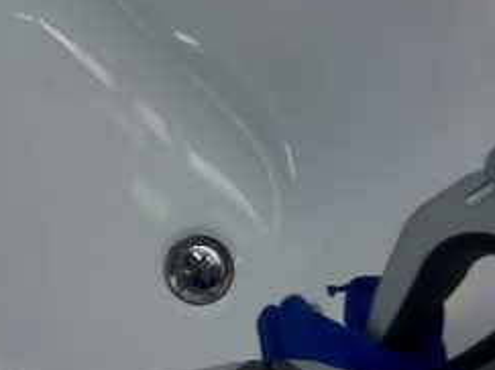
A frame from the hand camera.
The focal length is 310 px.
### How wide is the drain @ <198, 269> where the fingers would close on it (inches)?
approx. 2.6 inches

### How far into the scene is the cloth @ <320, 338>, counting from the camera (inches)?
approx. 5.7 inches

